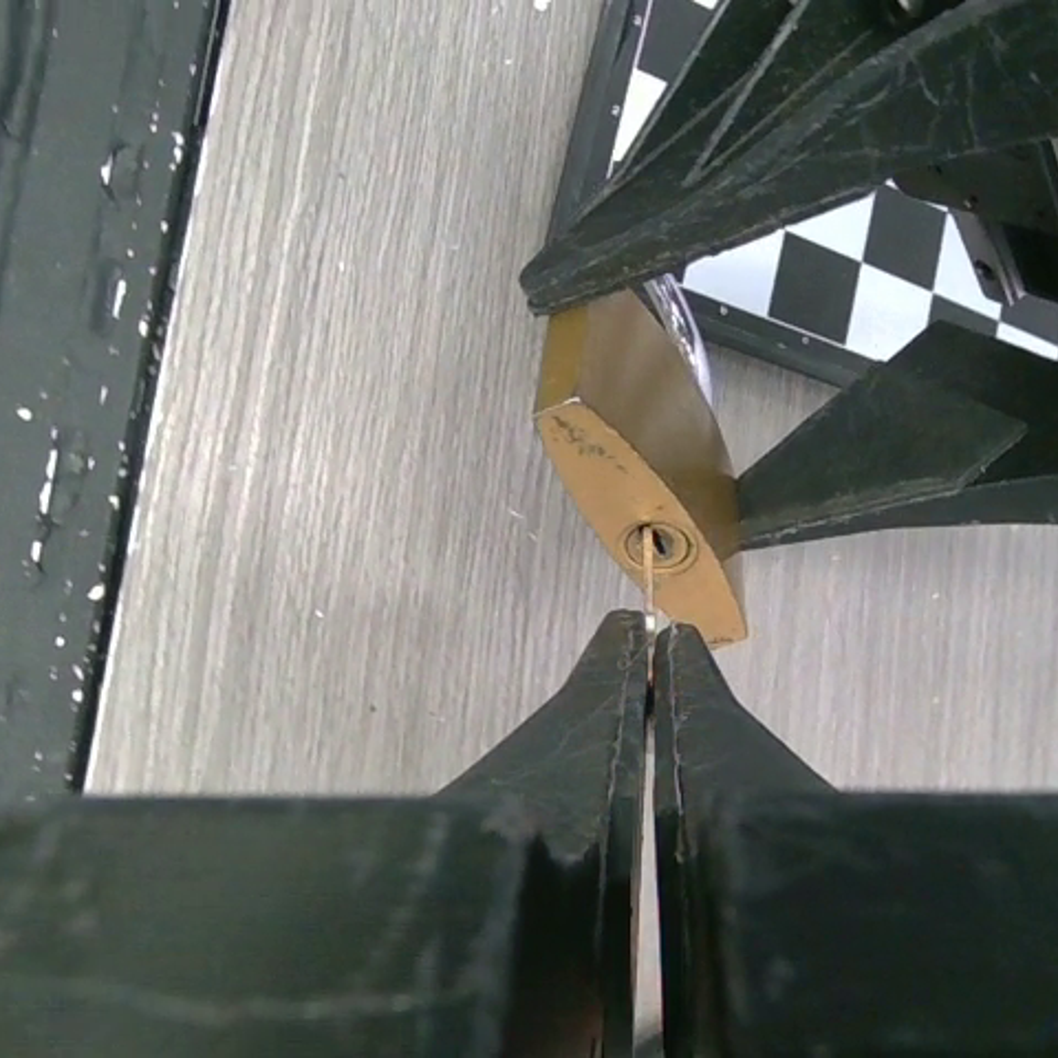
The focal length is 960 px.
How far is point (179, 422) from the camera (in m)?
0.29
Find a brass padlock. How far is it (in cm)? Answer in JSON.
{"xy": [629, 430], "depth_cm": 17.0}
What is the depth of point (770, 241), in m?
0.36
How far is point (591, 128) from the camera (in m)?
0.33
